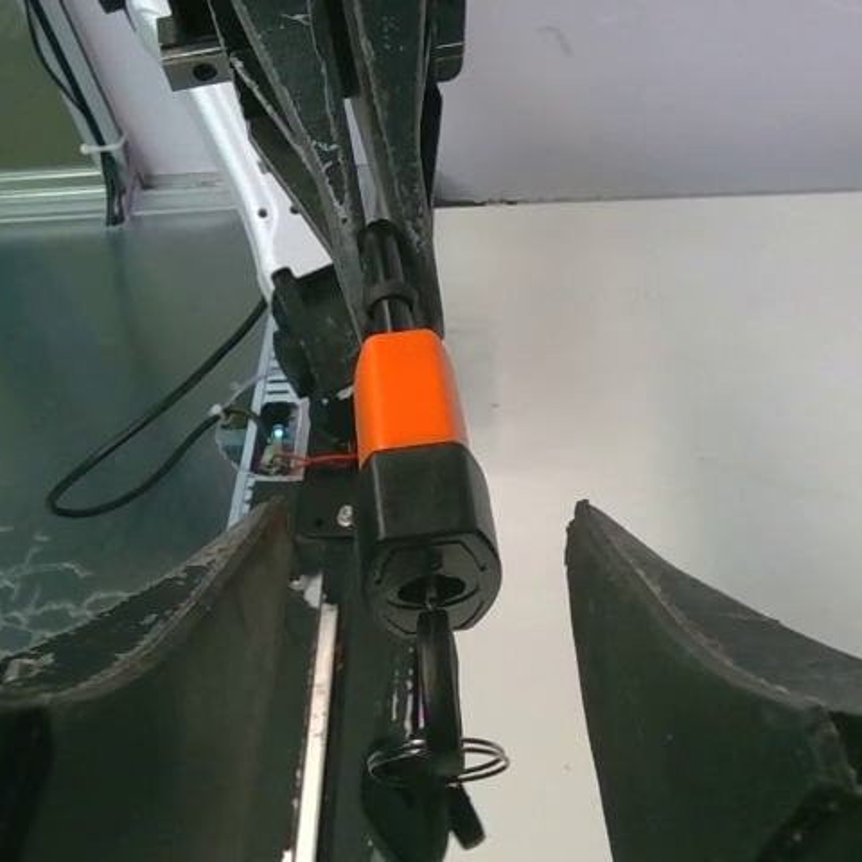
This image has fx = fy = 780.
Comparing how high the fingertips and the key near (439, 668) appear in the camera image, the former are higher.
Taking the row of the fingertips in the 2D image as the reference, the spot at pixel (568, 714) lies below it.
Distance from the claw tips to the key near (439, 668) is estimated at 1.5 in.
